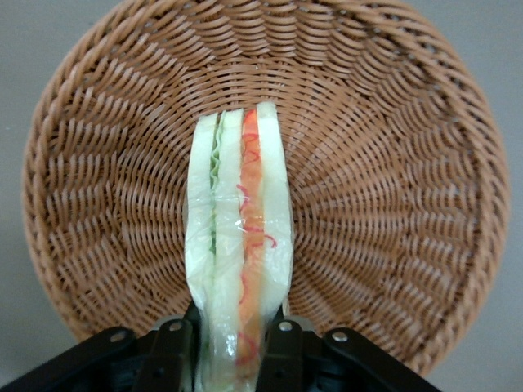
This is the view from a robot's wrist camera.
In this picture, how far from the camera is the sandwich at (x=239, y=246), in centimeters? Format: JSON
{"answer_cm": 14.0}

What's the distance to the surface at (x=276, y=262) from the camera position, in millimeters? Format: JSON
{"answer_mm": 138}

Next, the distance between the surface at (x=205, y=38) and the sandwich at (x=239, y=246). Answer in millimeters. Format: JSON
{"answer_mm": 131}

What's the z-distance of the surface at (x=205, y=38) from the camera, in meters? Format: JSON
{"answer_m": 0.191}

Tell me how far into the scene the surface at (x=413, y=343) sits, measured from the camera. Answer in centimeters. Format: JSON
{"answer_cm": 20.8}

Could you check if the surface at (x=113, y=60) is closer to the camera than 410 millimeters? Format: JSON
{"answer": true}

